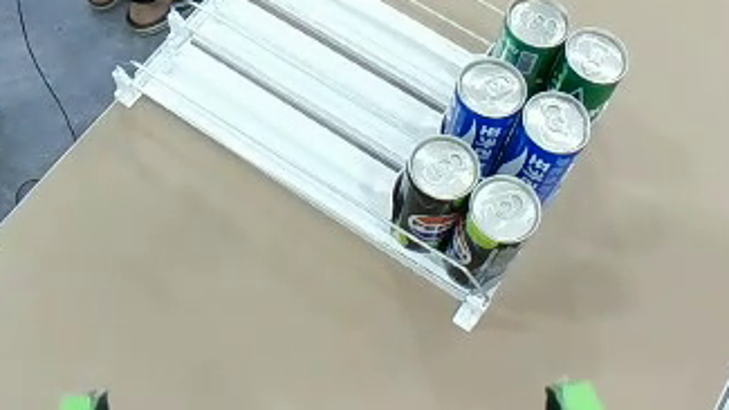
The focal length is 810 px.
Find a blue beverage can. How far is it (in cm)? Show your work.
Position in the image: (555, 128)
Opposite edges: (518, 125), (573, 159)
Apparent size = sqrt((573 - 518)^2 + (159 - 125)^2) = 65 px
Physical size: about 4.7 cm
Depth = focal length * physical size / apparent size = 810 * 4.7 / 65 = 58.6 cm
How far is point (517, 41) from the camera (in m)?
0.605
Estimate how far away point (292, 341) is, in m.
0.633
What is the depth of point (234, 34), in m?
0.755
